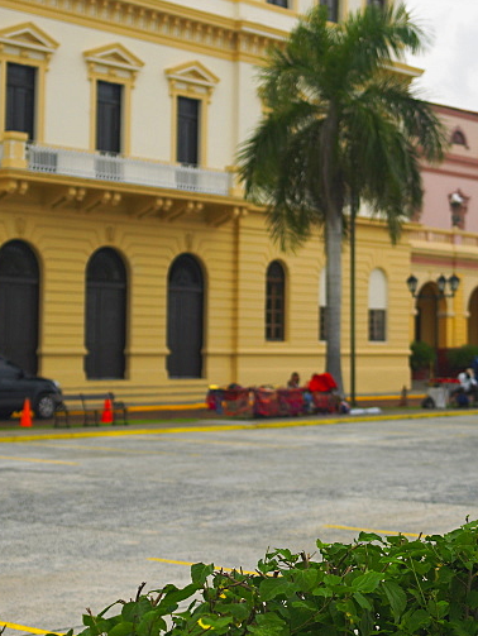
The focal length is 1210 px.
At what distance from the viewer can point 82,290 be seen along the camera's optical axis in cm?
3377

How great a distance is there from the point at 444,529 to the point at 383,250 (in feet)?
109

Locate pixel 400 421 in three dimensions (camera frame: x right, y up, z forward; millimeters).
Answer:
(4110, -2639, 30723)

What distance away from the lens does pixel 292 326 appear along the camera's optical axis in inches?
1562

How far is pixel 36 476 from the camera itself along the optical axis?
54.6ft

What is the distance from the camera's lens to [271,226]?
36293mm

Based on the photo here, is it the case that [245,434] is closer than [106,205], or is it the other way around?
[245,434]

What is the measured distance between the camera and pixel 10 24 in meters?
32.2

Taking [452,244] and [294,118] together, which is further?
[452,244]

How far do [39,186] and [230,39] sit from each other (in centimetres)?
934

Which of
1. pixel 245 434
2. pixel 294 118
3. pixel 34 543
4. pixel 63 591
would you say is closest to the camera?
pixel 63 591

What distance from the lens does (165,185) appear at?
114 ft

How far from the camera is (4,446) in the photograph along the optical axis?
2226cm

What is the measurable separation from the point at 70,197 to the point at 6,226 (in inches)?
74.2

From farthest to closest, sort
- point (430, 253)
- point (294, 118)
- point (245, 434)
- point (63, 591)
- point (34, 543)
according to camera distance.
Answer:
1. point (430, 253)
2. point (294, 118)
3. point (245, 434)
4. point (34, 543)
5. point (63, 591)

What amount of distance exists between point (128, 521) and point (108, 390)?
74.2 ft

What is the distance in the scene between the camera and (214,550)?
32.1 ft

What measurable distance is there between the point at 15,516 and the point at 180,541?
261 centimetres

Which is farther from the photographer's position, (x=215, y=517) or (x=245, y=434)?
(x=245, y=434)

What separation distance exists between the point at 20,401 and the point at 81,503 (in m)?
16.1

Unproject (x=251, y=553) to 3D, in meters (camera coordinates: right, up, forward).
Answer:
(0.10, -1.86, 9.67)

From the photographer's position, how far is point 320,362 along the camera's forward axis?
4025 centimetres

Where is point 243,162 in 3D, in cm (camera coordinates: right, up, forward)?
(14, 484, 3744)
